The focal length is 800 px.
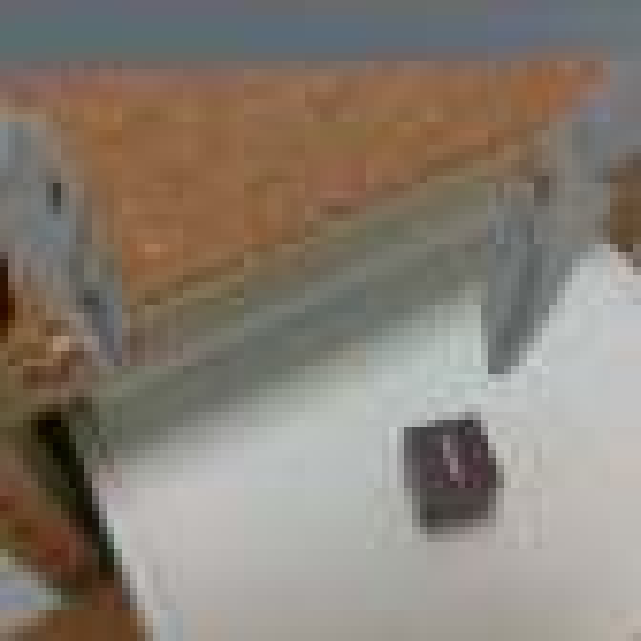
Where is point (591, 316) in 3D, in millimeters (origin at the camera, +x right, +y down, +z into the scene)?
(134, -3, 410)

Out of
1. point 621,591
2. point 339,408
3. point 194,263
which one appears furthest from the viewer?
point 339,408

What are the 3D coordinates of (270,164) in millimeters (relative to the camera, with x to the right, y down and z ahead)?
(-23, -63, 322)

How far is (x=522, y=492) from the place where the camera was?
1.202 feet

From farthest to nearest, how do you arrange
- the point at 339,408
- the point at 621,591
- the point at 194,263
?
the point at 339,408 > the point at 621,591 > the point at 194,263

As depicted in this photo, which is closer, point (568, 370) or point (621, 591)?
point (621, 591)

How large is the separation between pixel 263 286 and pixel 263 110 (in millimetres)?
76

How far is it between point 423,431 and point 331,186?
0.362ft

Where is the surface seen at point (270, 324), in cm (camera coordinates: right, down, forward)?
(-2.9, 0.1, 40.5)

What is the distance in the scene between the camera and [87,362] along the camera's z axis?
0.970 feet

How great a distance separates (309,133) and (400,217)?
51mm

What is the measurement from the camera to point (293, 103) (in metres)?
0.339

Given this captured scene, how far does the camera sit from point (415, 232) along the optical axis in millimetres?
346

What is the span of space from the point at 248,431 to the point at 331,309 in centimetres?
8.0

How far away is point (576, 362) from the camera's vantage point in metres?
0.398

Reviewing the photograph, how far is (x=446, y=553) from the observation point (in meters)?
0.354

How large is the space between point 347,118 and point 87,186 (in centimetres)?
10.9

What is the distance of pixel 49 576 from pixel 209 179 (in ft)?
0.764

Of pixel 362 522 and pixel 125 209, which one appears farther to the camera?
pixel 362 522

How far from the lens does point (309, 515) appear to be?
1.181 feet

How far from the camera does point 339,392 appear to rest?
39.1 centimetres

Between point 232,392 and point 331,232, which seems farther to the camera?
point 232,392

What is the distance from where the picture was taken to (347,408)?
38.7cm
